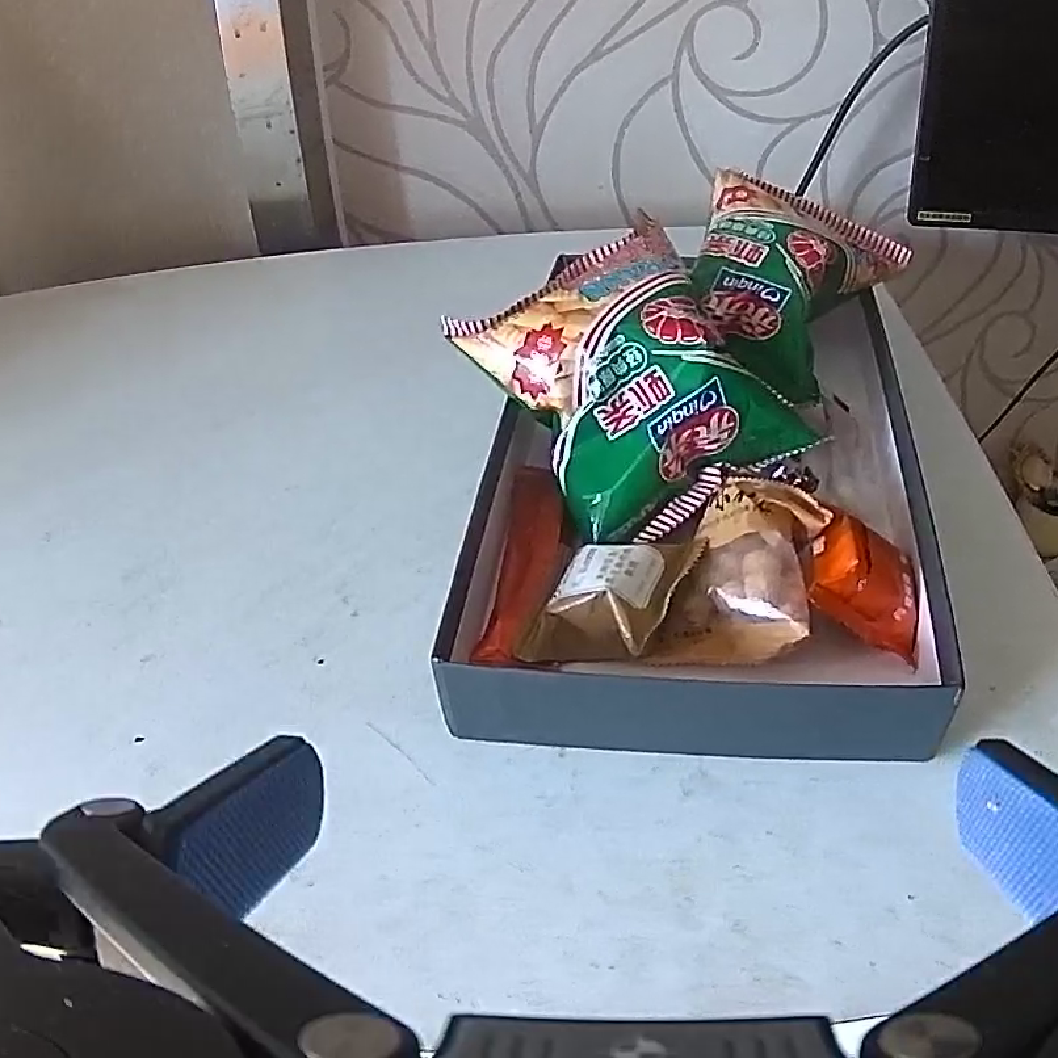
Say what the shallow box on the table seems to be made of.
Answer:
It seems to be made of cardboard.
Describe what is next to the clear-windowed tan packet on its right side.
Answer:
A shiny orange packet is next to it on the right.
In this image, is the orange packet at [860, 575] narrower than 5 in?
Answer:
yes
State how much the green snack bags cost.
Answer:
The photo doesn't show a price, so I can't tell what they cost.
